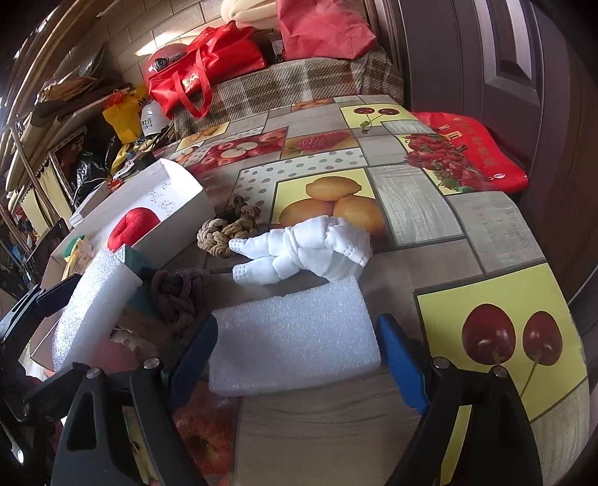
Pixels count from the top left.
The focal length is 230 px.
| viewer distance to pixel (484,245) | 12.7 centimeters. |
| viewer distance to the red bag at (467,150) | 38.2 centimeters. |
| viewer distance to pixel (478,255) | 12.4 centimeters. |
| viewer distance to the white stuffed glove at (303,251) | 12.5 centimeters. |
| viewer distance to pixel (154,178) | 34.7 centimeters. |
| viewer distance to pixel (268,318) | 12.1 centimeters. |
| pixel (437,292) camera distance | 12.1 centimeters. |
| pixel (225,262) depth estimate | 18.6 centimeters. |
